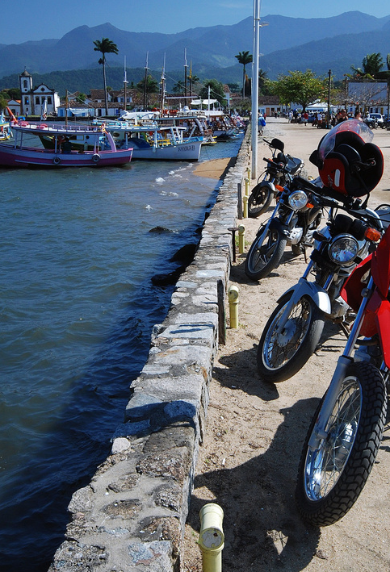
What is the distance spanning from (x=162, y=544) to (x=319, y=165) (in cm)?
318

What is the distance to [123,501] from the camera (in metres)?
2.69

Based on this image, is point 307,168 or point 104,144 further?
point 104,144

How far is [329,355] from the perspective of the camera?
16.4 ft

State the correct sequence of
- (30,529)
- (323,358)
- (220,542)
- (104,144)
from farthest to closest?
1. (104,144)
2. (323,358)
3. (30,529)
4. (220,542)

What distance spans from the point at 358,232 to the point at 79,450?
118 inches

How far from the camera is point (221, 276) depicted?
593cm

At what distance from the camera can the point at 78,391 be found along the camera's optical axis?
5971 millimetres

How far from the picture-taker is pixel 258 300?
6.49 meters

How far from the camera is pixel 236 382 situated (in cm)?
461

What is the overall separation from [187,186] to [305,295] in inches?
812

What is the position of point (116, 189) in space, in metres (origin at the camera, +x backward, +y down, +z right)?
(-24.67, -4.25, -3.41)

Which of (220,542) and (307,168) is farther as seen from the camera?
(307,168)

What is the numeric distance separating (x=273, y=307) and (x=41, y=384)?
8.63 ft

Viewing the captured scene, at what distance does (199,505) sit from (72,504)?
81 cm

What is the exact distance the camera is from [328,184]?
4340 millimetres

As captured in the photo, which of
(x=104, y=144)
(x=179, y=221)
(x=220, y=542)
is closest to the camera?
(x=220, y=542)

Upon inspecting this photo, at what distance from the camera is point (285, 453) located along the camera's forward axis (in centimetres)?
369

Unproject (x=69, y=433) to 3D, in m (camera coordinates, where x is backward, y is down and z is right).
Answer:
(-5.25, 1.32, -1.12)

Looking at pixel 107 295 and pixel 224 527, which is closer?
pixel 224 527

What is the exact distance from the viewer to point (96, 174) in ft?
101

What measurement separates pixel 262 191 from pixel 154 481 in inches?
307

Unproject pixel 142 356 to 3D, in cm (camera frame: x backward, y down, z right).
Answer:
(-664, 81, -60)
